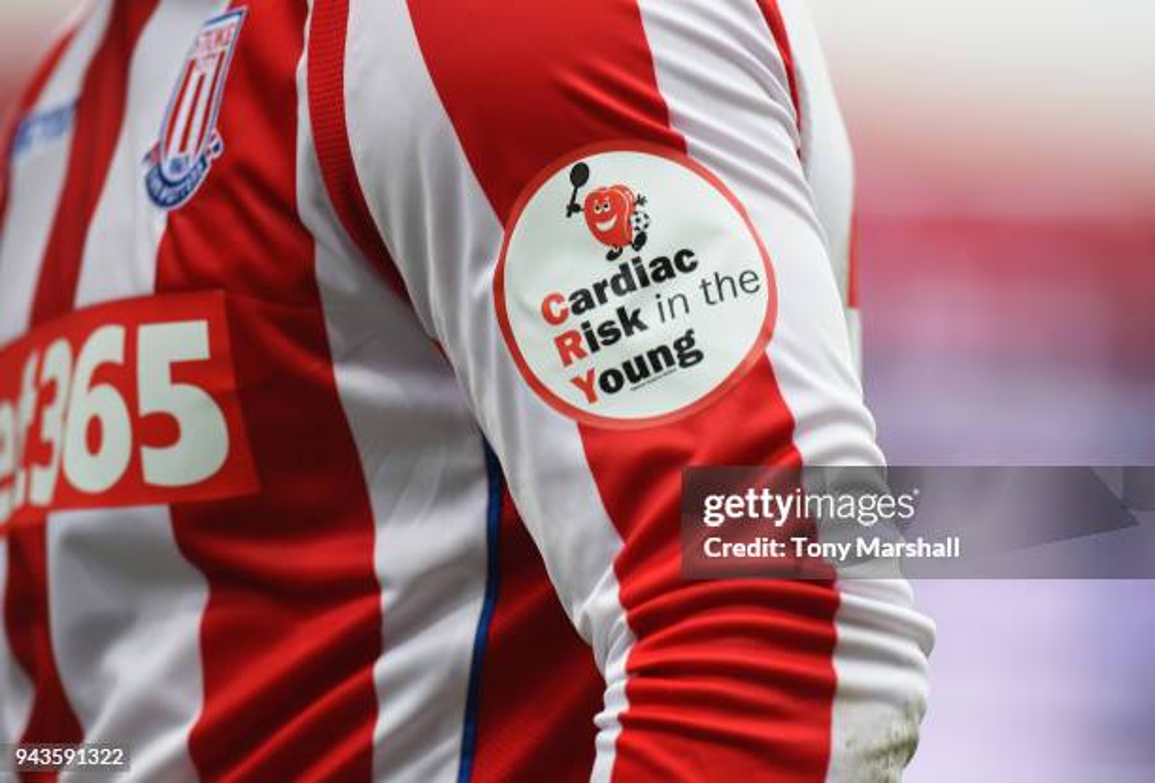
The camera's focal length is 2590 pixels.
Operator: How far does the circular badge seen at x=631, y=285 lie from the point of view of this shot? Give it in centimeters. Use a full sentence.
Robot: The picture puts the circular badge seen at x=631, y=285 at a depth of 80.5 cm.
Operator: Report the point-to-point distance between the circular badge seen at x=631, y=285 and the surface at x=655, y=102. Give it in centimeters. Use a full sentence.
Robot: Between the circular badge seen at x=631, y=285 and the surface at x=655, y=102, the distance is 5.8 cm.
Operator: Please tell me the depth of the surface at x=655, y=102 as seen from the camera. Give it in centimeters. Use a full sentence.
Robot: From the viewpoint of this photo, the surface at x=655, y=102 is 81.1 cm away.
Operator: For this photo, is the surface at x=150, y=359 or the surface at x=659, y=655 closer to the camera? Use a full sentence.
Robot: Of the surface at x=150, y=359 and the surface at x=659, y=655, the camera is closer to the surface at x=659, y=655.
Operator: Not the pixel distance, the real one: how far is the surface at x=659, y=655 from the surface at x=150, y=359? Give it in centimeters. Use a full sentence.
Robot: The distance of the surface at x=659, y=655 from the surface at x=150, y=359 is about 25.1 cm.
